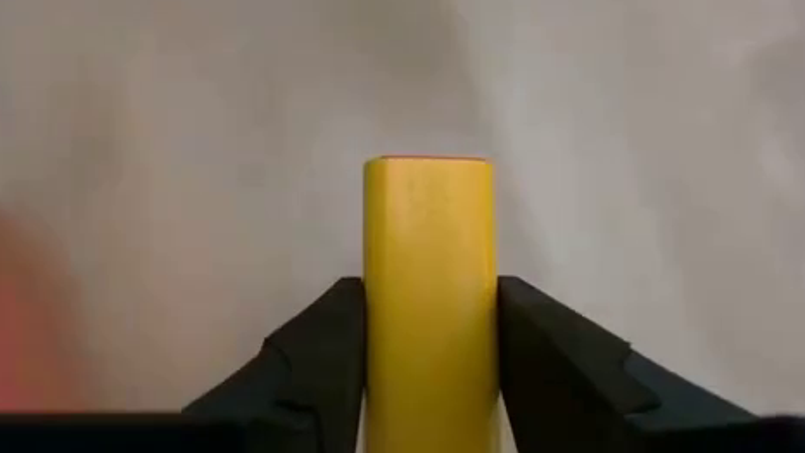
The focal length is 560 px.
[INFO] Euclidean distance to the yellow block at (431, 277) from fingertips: 0.017 m
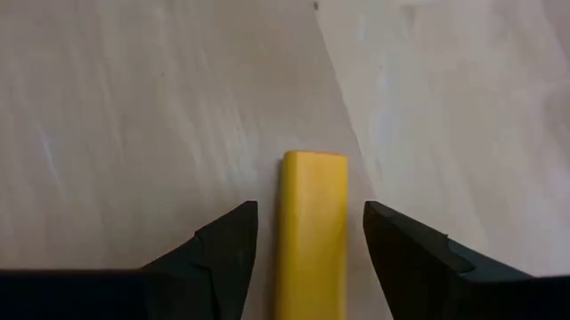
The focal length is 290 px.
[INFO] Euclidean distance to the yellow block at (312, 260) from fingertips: 0.019 m
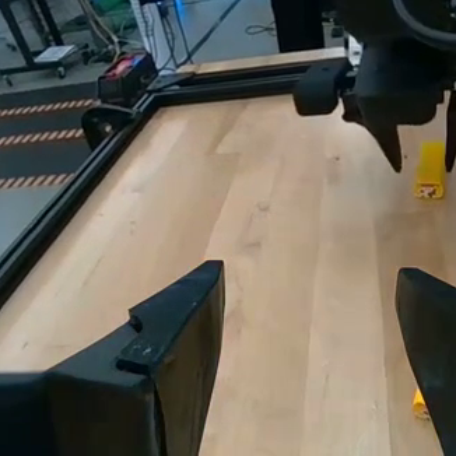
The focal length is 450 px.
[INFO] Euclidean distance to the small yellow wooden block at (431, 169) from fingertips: 0.321 m
